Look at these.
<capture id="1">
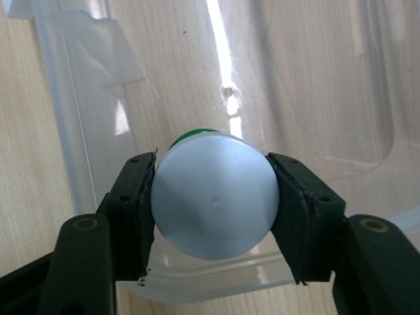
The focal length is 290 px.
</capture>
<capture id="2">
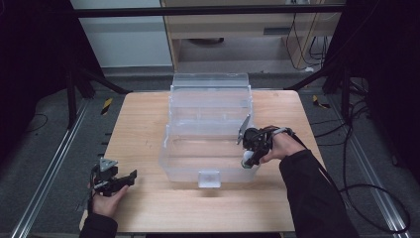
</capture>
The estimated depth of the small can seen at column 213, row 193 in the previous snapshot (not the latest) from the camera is 8.6 cm.
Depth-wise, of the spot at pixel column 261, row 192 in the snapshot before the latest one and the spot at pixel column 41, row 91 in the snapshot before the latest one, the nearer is the spot at pixel column 261, row 192 in the snapshot before the latest one.
